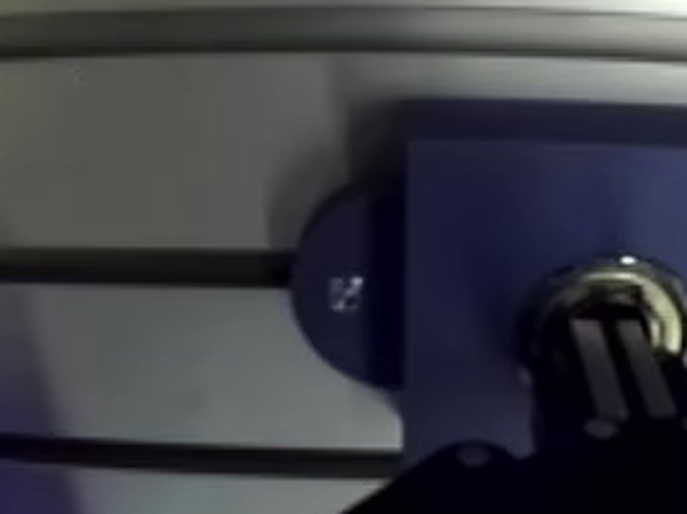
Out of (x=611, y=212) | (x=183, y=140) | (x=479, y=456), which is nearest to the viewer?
(x=479, y=456)

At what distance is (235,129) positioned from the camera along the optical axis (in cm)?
19.0

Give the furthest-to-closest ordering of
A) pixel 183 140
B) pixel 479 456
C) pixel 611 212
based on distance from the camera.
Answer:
1. pixel 183 140
2. pixel 611 212
3. pixel 479 456

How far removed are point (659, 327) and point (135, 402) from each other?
0.386ft

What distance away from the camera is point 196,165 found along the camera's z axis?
19.4 cm

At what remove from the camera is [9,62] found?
0.187m

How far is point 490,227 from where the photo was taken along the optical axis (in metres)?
0.170

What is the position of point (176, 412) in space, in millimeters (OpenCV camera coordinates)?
(-38, 35, 221)

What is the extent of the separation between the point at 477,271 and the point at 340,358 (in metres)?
0.040

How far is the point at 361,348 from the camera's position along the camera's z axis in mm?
197

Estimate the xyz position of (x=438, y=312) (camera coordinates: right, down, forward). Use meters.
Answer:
(0.017, 0.010, 0.177)

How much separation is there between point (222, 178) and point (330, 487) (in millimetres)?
79

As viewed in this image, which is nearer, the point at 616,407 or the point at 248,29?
the point at 616,407

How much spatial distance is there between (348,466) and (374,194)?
7.5cm

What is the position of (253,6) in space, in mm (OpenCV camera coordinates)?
(-17, -46, 179)

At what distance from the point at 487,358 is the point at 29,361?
0.106m

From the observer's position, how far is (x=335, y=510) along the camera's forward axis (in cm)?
23.1

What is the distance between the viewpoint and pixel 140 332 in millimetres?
212

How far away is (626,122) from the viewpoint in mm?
171

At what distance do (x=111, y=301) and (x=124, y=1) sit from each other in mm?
66

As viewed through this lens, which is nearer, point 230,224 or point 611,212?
point 611,212

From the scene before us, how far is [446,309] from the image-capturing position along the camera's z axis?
176 millimetres

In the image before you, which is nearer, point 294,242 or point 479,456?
point 479,456
